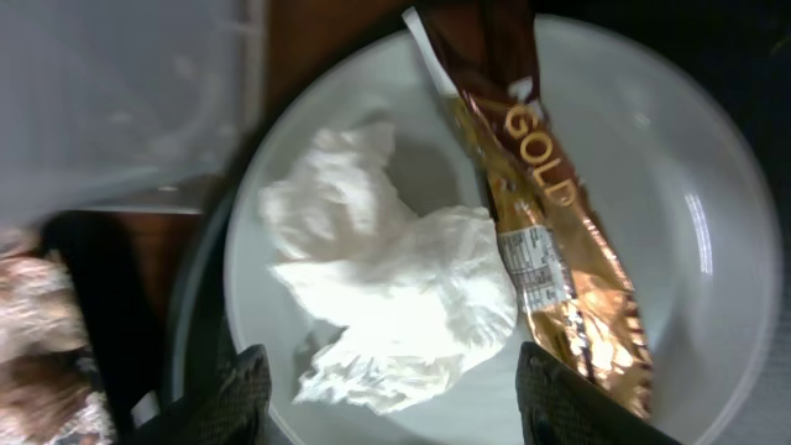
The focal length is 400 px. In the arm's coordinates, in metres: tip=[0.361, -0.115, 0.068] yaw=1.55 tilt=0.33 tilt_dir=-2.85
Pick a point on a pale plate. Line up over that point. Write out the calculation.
Pale plate: at (658, 148)
Going straight down, the gripper lands at: (404, 312)
Gap right in the picture ≈ 0.085 m
Gap up in the picture ≈ 0.055 m
Picture right, in the arm's axes = (cos(yaw), sin(yaw)) = (cos(1.55), sin(1.55)) = (0.021, 1.000)
Picture up, in the arm's axes = (-sin(yaw), cos(yaw)) = (-1.000, 0.021)
Move = gap right × picture right + gap up × picture up = 0.085 × (0.021, 1.000) + 0.055 × (-1.000, 0.021) = (-0.053, 0.086) m
New position = tip + move = (0.361, -0.115) + (-0.053, 0.086) = (0.308, -0.029) m
Distance to move = √((-0.053)² + 0.086²) = 0.101 m
Lined up already (within 0.02 m)? 0.101 ≥ 0.02, so no
